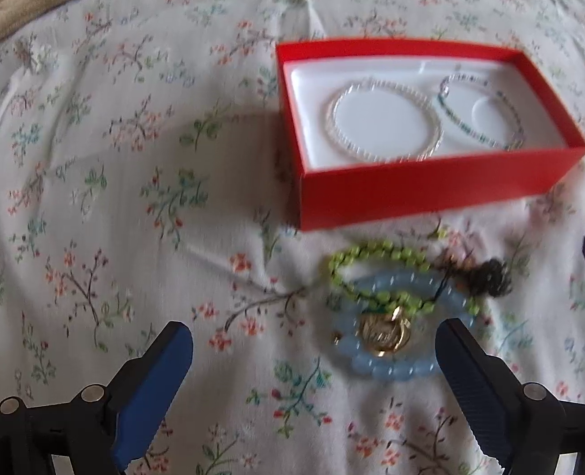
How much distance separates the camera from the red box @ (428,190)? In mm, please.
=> 155 millimeters
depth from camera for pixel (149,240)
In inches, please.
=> 7.0 inches
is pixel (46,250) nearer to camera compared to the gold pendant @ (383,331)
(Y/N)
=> N
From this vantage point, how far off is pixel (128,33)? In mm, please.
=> 254 millimeters
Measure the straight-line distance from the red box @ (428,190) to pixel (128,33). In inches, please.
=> 12.4 inches
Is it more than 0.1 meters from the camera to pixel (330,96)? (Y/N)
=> Y
